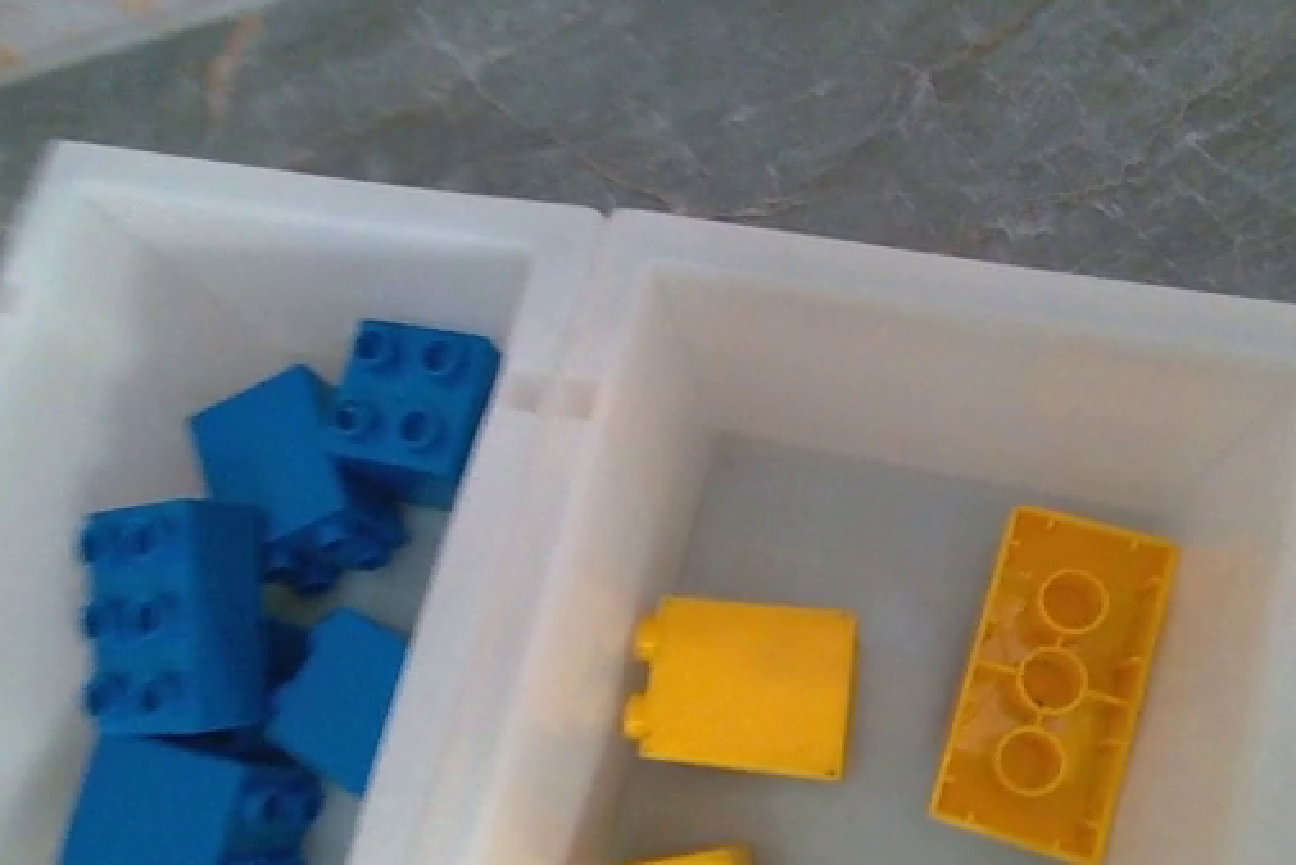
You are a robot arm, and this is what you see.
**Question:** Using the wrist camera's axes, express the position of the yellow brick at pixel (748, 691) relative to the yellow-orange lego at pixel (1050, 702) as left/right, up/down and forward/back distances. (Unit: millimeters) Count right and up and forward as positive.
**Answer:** -57, 2, 3

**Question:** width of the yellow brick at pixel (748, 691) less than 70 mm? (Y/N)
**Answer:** Y

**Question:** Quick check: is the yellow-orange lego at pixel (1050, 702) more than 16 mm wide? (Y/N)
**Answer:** Y

